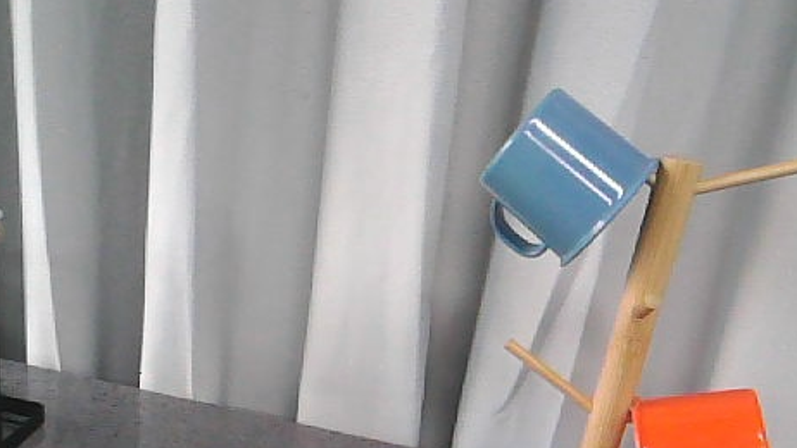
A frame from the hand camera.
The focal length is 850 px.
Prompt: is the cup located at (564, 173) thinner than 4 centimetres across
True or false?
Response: False

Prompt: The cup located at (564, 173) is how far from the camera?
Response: Its depth is about 43.0 centimetres.

